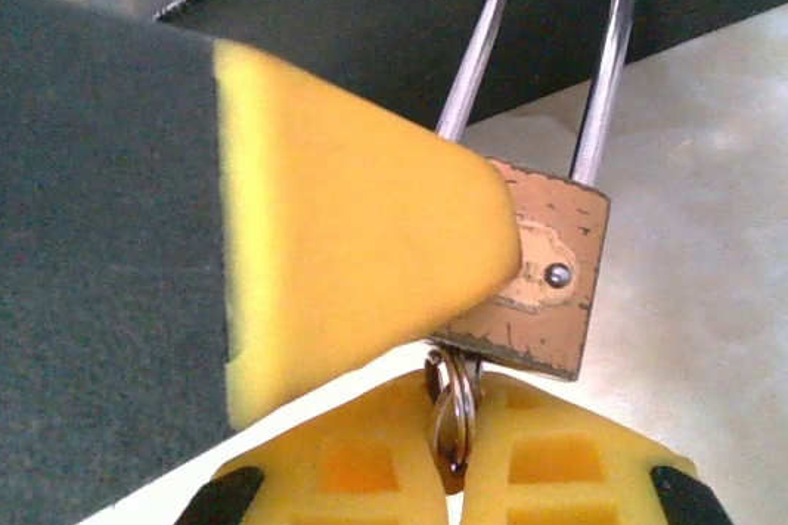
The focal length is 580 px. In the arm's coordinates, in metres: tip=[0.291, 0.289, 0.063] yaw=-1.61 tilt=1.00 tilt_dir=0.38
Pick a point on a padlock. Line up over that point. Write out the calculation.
Padlock: at (529, 328)
Spot straight below the gripper: (449, 405)
Gap right in the image ≈ 0.020 m
Gap up in the image ≈ 0.009 m
Image right, in the arm's axes = (cos(yaw), sin(yaw)) = (cos(-1.61), sin(-1.61)) = (-0.039, -0.999)
Image up, in the arm's axes = (-sin(yaw), cos(yaw)) = (0.999, -0.039)
Move = gap right * image right + gap up * image up = 0.020 * (-0.039, -0.999) + 0.009 * (0.999, -0.039) = (0.008, -0.020) m
Goal = tip + move = (0.291, 0.289) + (0.008, -0.020) = (0.299, 0.269) m
Length of the move = sqrt(0.008^2 + (-0.020)^2) = 0.022 m
Already lined up (within 0.02 m)? 0.022 >= 0.02, so no
